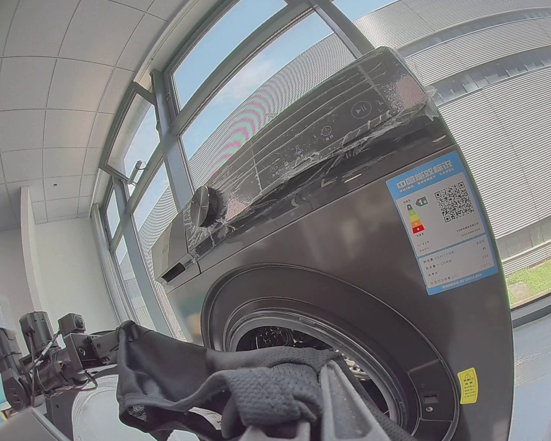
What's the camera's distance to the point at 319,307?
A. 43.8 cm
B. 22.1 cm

B. 22.1 cm

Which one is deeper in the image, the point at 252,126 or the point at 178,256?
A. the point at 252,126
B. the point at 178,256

A. the point at 252,126

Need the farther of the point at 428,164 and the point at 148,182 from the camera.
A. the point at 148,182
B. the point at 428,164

A. the point at 148,182

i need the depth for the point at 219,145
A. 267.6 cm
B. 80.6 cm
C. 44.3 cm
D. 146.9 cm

D. 146.9 cm

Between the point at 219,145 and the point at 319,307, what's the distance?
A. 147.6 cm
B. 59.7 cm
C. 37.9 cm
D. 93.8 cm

A. 147.6 cm

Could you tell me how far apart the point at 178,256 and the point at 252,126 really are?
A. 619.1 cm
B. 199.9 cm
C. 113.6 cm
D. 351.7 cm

C. 113.6 cm

